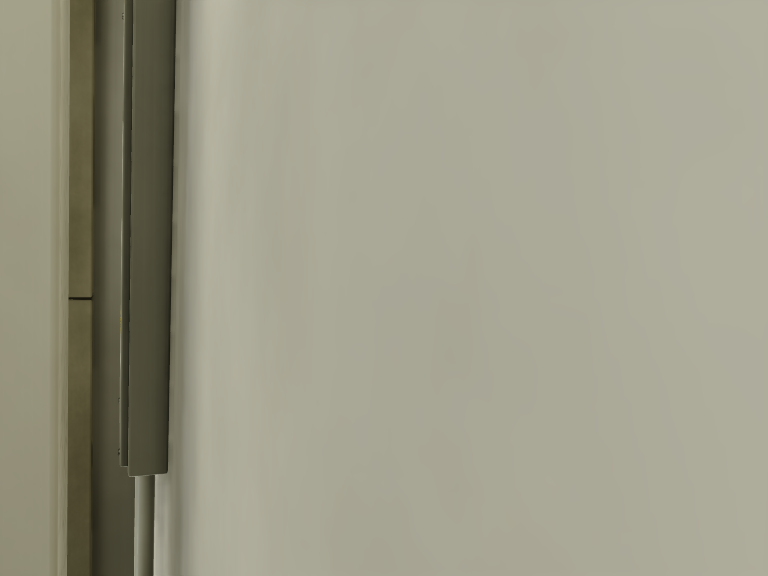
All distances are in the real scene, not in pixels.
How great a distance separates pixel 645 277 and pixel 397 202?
0.094 metres

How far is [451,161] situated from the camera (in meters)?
0.151

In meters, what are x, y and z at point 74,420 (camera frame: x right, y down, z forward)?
(-0.809, 0.346, 1.723)

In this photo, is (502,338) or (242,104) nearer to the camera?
(502,338)

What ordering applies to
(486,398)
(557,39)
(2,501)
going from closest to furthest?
(557,39), (486,398), (2,501)

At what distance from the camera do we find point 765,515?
0.254 feet

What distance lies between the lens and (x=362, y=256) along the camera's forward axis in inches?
8.11

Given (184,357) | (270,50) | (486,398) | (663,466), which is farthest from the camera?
(184,357)

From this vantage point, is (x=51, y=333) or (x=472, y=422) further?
(x=51, y=333)

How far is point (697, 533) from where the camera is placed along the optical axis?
3.40 inches

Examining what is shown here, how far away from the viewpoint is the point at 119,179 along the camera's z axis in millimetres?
1808

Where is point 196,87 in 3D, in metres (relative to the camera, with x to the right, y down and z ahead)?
(-0.187, -0.200, 0.658)

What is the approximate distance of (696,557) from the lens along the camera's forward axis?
0.087 metres

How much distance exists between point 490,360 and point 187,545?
2.169ft

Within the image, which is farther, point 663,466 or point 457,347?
point 457,347

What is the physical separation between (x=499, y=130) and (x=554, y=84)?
1.8 centimetres

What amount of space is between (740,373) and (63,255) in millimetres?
734

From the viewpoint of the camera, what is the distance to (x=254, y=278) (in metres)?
0.369

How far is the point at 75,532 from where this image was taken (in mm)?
1755

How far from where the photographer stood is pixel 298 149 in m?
0.281

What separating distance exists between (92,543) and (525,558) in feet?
6.826

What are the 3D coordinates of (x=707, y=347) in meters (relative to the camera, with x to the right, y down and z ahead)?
(0.042, 0.008, 0.085)
